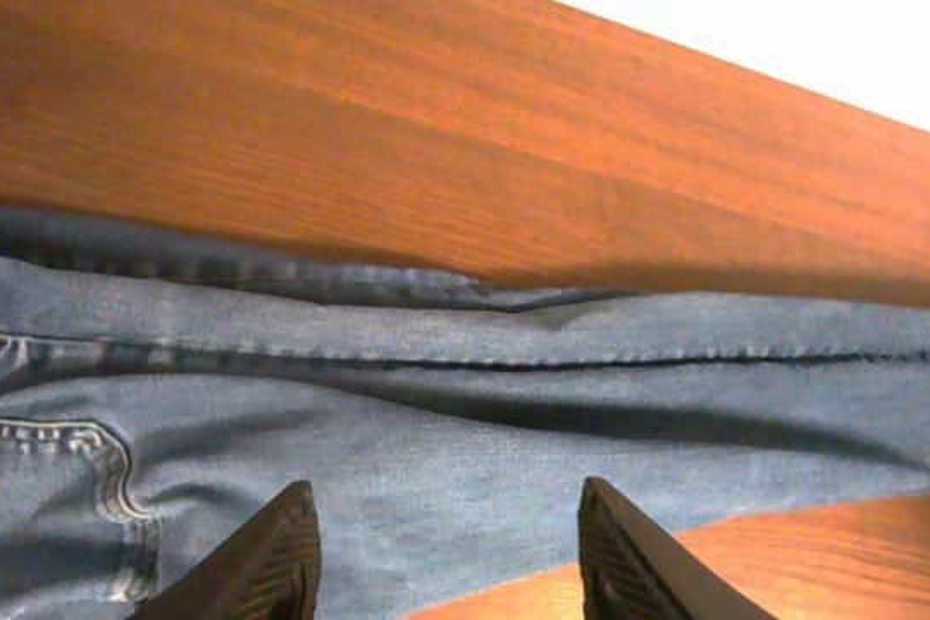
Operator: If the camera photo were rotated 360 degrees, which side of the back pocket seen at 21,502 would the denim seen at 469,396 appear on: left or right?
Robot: right
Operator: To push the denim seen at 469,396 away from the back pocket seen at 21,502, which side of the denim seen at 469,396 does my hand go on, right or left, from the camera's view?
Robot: left
